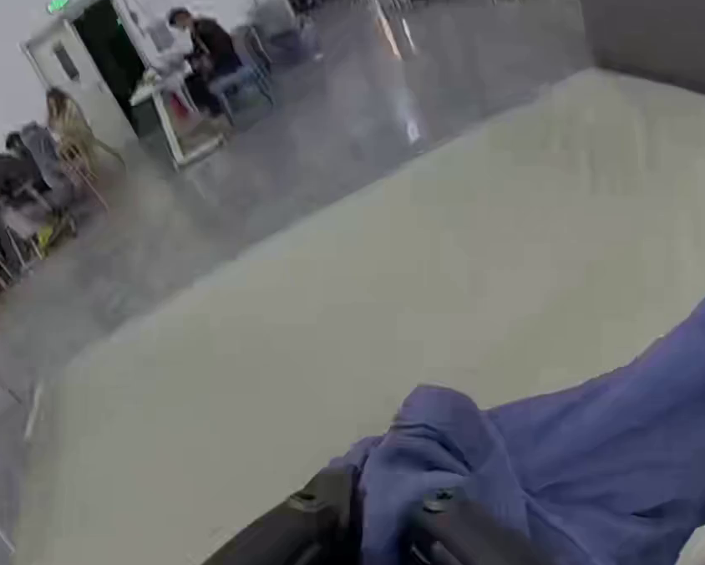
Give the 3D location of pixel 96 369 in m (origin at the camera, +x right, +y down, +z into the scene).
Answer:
(-0.681, 0.237, 1.143)

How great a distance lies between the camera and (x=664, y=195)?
2.617ft

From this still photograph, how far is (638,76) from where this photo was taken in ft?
3.846

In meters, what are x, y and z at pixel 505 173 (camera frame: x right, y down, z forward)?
(0.367, -0.260, 1.080)

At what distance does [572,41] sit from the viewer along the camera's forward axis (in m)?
3.033

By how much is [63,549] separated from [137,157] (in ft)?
17.598

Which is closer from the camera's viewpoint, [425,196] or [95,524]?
[95,524]

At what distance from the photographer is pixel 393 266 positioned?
0.985m

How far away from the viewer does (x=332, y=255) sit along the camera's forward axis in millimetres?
1107

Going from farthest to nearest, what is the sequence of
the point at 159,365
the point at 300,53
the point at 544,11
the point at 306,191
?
1. the point at 300,53
2. the point at 544,11
3. the point at 306,191
4. the point at 159,365

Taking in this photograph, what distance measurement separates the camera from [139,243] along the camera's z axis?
10.152 feet

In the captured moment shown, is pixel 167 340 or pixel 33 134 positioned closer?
pixel 167 340

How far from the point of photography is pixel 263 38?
5.449 m

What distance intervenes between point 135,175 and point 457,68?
3.396m

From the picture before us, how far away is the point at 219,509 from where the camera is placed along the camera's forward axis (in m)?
0.691

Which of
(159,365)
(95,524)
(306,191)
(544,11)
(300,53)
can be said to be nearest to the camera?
(95,524)

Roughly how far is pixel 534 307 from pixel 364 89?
135.04 inches

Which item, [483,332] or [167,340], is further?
[167,340]

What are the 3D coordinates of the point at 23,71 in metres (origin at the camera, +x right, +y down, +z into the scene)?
(-4.513, -2.800, 5.064)

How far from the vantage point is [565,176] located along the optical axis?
97.4 centimetres

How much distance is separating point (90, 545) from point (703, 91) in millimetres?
1759

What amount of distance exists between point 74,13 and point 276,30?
2816 millimetres

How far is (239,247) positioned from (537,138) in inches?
66.70
